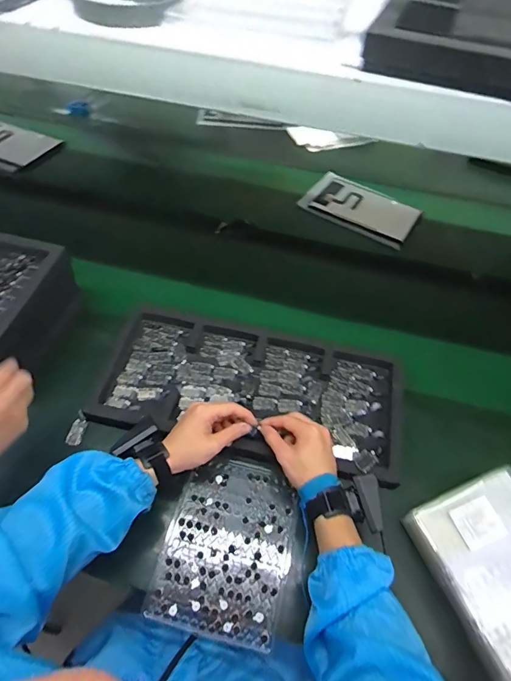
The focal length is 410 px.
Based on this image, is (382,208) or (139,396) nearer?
(139,396)

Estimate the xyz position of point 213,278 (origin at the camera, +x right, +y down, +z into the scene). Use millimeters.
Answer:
(-98, -146, 966)

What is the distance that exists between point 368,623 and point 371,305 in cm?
56.9

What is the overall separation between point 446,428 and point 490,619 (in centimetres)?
24.4

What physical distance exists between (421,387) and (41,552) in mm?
587

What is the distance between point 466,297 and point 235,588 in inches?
27.27

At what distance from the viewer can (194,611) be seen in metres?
0.52

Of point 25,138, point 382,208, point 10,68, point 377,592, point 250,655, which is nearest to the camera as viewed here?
point 377,592

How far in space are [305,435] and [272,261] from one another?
1.649 ft

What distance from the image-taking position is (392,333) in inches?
31.05

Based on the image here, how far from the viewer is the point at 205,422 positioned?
0.56 m

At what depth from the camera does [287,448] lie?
0.56 meters

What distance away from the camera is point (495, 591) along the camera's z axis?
1.713 ft

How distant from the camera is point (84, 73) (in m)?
1.40

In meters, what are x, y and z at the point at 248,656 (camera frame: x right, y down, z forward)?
(-0.010, 0.444, 0.580)

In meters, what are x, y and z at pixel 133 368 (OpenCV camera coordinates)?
(-0.207, 0.047, 0.701)

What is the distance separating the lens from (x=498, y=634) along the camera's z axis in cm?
49.0

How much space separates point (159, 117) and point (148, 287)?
67.1 centimetres

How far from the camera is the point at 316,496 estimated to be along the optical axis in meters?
0.52

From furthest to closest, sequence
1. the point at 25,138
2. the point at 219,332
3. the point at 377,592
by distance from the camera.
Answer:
the point at 25,138 → the point at 219,332 → the point at 377,592

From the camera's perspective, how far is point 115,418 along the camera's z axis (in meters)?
0.64

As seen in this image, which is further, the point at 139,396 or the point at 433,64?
the point at 139,396
